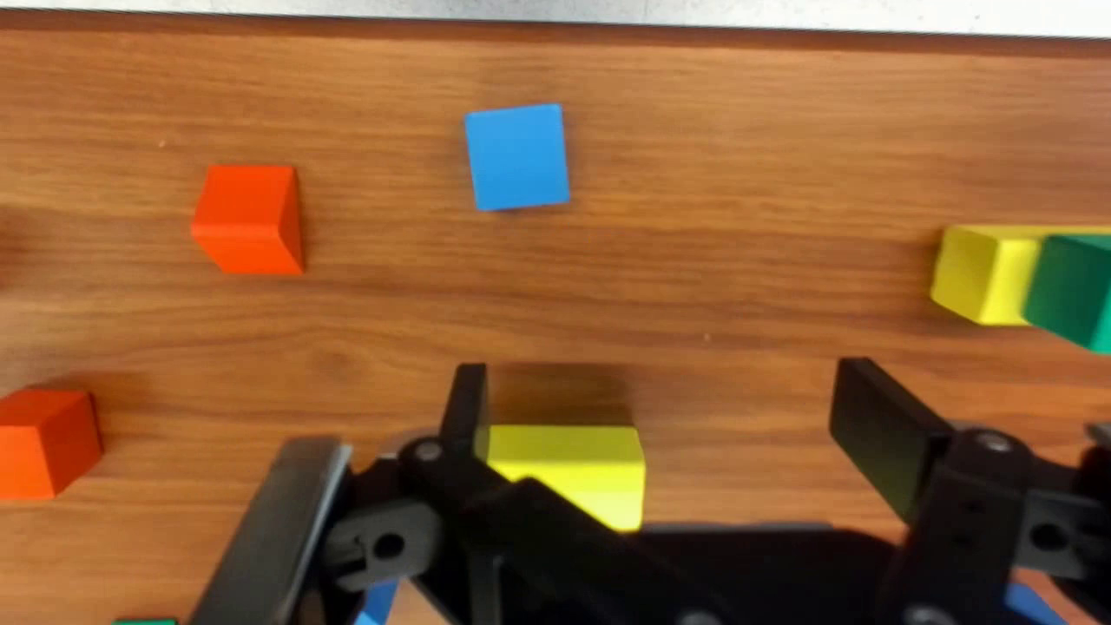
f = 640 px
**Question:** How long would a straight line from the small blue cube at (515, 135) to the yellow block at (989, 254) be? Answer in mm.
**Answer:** 155 mm.

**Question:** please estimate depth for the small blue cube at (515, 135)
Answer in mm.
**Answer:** 195 mm.

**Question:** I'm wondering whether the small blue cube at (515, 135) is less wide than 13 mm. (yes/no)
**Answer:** No.

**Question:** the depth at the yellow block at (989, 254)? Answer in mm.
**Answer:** 202 mm.

